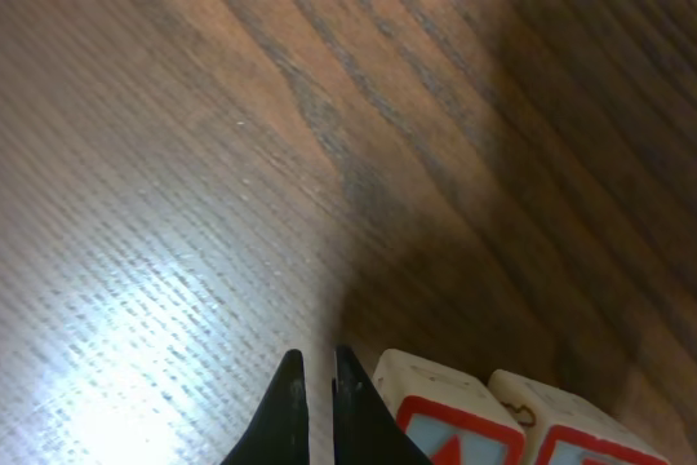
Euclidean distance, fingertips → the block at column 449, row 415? 3.2 centimetres
